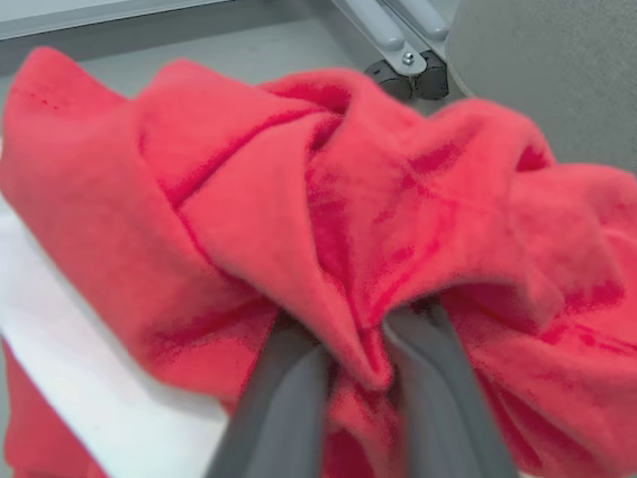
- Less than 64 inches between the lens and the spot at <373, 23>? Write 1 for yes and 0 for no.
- 1
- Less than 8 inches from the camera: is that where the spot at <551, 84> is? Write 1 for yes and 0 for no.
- 0
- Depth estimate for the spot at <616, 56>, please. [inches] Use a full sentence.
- The depth of the spot at <616, 56> is 14.8 inches.
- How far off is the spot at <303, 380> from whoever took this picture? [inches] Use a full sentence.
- The distance between the lens and the spot at <303, 380> is 3.1 inches.
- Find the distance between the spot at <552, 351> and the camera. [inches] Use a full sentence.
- The spot at <552, 351> appears at a camera distance of 4.0 inches.
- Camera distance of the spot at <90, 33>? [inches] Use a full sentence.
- Measured from the camera, the spot at <90, 33> is 27.3 inches away.
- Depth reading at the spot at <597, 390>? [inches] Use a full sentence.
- The z-distance from the camera to the spot at <597, 390> is 4.0 inches.
